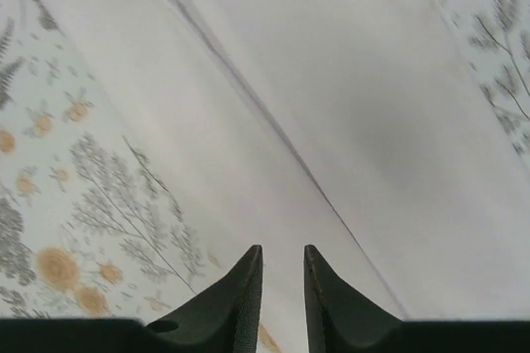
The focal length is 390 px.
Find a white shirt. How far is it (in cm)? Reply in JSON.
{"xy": [365, 110], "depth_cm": 25.4}
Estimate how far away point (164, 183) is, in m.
0.30
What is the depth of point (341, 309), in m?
0.09
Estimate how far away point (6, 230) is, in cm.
34.3
